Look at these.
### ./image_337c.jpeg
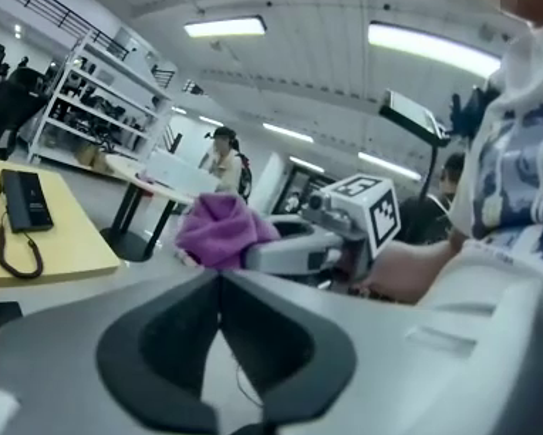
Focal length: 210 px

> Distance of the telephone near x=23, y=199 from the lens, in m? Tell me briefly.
The telephone near x=23, y=199 sits about 0.31 m away.
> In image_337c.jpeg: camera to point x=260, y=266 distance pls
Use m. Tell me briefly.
About 0.19 m from the camera.
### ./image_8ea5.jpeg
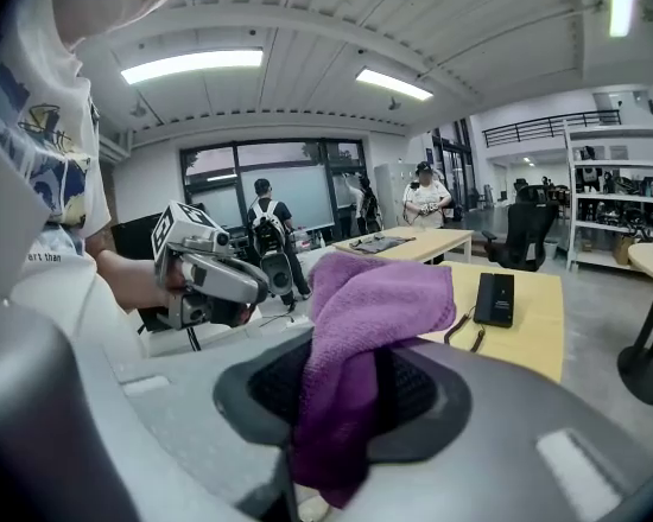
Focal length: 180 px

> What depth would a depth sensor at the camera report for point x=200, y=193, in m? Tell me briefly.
I'd estimate 2.52 m.
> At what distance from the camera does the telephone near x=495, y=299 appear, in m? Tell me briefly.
The depth is 0.40 m.
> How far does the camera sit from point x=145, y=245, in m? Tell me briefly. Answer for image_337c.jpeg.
1.94 m.
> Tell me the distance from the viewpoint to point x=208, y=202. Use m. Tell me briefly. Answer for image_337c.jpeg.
0.19 m.
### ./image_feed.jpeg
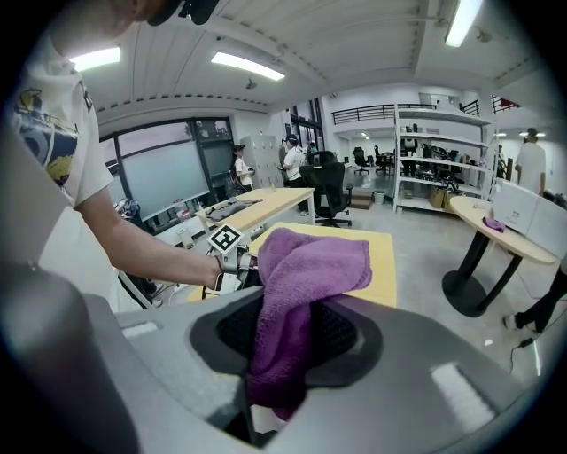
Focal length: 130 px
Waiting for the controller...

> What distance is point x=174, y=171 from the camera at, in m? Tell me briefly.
2.14 m.
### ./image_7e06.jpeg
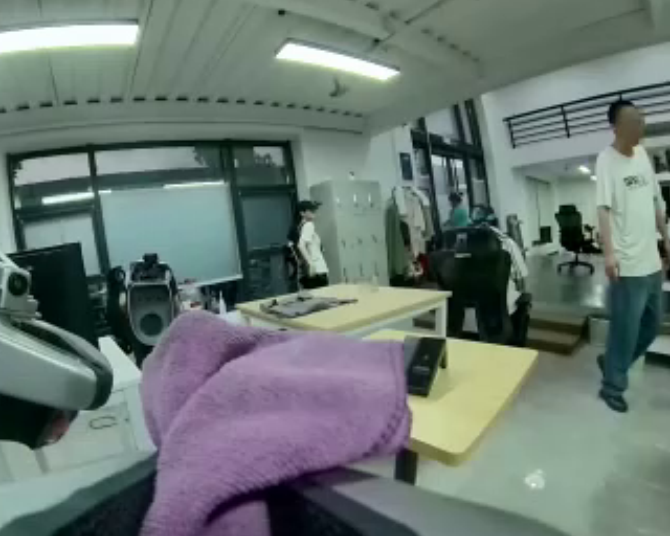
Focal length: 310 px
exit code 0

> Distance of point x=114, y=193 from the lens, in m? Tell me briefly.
The depth is 2.81 m.
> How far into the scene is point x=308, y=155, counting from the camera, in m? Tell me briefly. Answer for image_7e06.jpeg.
Maybe 4.15 m.
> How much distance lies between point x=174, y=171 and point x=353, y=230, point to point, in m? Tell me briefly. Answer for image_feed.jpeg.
It's about 3.22 m.
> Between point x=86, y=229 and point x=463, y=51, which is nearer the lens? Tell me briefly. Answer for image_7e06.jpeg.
I'd say point x=86, y=229.
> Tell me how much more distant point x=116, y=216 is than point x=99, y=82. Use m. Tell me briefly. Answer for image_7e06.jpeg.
Estimated 0.72 m.
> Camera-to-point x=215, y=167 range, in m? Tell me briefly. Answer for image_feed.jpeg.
Estimated at 2.81 m.
